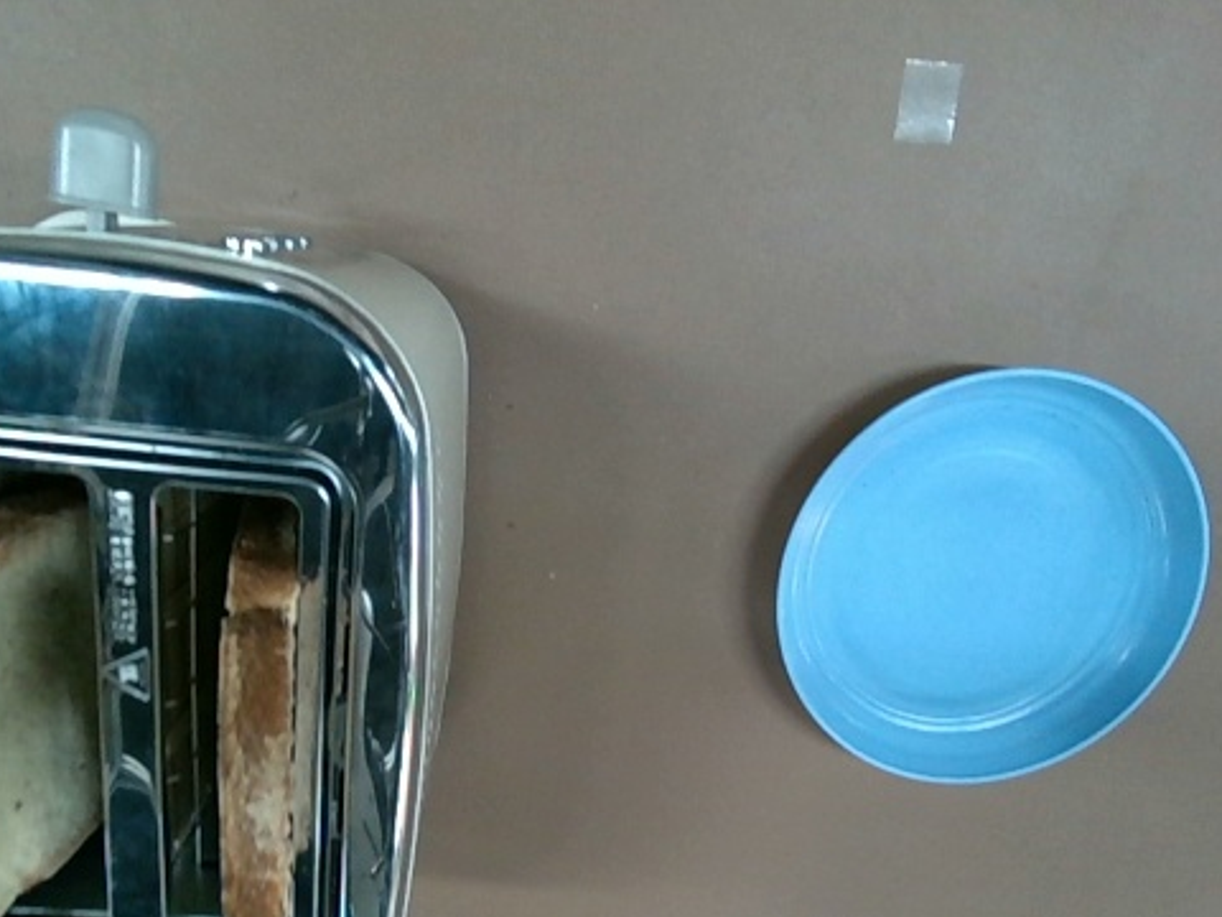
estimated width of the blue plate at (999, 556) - 7.7 inches
